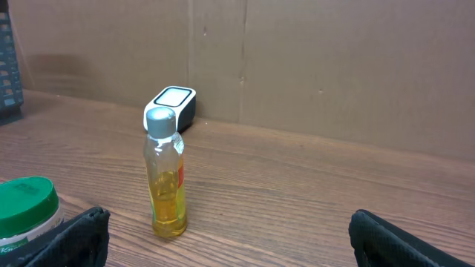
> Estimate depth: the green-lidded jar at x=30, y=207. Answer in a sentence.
It's roughly 23.0 centimeters from the lens.
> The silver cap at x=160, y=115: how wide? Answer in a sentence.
I'd put it at 2.9 centimeters.
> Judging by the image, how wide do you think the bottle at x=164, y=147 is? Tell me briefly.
Something like 4.0 centimeters.
